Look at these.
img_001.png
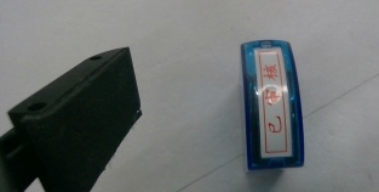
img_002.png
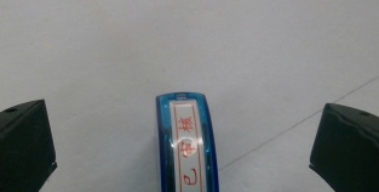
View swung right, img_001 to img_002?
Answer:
yes
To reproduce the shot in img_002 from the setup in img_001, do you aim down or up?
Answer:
up
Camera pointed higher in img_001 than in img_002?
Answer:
no
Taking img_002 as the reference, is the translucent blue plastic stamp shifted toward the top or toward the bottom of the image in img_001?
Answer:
toward the top
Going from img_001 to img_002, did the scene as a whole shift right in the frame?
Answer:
no
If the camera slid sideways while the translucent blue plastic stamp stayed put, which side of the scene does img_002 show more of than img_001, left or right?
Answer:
right
